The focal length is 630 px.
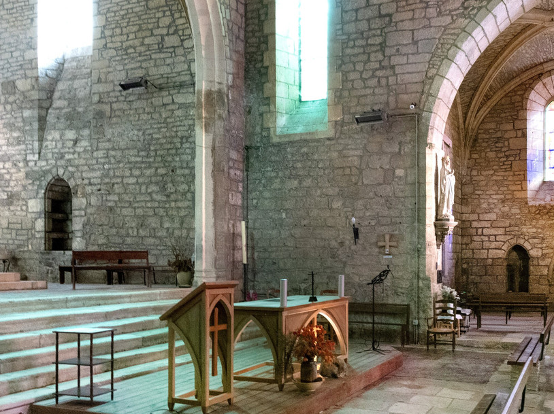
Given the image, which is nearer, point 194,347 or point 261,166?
point 194,347

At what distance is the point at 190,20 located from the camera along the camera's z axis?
30.7ft

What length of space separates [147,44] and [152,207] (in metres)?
2.75

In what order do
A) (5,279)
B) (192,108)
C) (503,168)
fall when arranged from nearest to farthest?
1. (5,279)
2. (192,108)
3. (503,168)

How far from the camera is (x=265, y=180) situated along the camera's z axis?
32.8ft

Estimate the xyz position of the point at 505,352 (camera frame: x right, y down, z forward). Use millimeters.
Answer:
(2978, 1897, 8254)

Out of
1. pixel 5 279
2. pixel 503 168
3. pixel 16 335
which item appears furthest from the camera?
pixel 503 168

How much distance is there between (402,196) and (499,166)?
6846 mm

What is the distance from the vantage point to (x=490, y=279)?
1454 centimetres

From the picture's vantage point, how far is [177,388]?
5411 mm

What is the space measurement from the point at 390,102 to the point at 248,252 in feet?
10.7

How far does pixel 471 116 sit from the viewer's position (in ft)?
47.9

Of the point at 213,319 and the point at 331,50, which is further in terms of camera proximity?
the point at 331,50

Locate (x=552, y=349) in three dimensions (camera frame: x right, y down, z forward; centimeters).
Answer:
(373, 193, 855)

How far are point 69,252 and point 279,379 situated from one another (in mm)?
6844

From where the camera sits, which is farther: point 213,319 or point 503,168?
point 503,168

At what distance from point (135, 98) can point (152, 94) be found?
34 cm

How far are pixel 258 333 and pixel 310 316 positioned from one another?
295 centimetres

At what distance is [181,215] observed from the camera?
33.9 feet

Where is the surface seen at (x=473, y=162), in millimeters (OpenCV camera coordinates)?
(4710, -1061, 15049)

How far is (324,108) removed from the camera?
10.0 meters

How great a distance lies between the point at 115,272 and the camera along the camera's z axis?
10741 mm

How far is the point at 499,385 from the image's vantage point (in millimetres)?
6206
